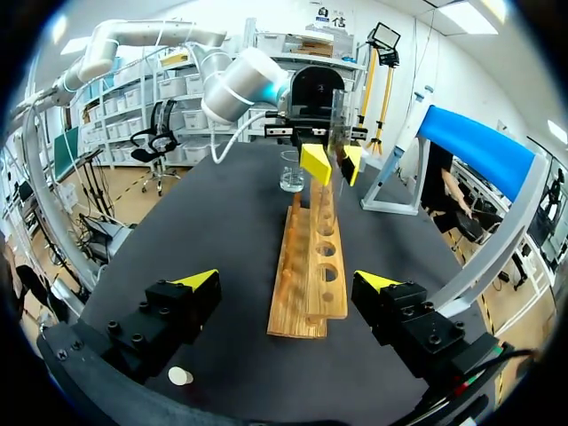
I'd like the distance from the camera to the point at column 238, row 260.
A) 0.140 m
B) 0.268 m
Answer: B
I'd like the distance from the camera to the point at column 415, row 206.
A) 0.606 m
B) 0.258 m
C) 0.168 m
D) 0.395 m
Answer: D
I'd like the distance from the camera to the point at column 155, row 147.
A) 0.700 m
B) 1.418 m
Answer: B
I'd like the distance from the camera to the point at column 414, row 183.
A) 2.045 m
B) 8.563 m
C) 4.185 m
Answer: A
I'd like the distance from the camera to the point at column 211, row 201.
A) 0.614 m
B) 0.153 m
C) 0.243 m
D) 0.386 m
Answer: D
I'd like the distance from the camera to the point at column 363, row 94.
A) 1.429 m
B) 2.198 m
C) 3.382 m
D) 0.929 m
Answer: A
